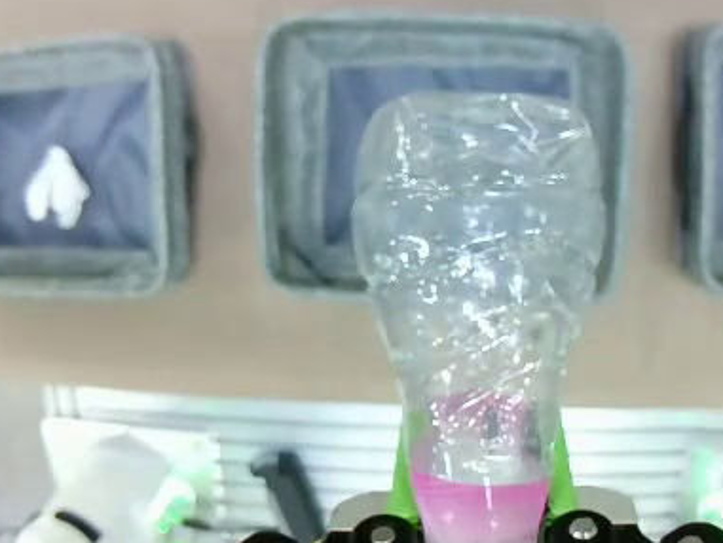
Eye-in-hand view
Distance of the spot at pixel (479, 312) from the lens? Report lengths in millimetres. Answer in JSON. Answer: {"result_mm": 108}
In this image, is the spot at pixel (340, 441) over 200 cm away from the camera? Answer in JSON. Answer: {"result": false}
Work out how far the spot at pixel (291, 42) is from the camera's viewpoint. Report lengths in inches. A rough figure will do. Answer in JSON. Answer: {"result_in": 22}
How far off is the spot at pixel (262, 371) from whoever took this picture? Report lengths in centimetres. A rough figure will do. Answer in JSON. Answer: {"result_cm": 66}
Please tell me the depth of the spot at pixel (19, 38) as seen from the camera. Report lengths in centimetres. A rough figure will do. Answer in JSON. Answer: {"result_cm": 62}
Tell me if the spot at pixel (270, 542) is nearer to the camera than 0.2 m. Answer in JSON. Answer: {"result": true}
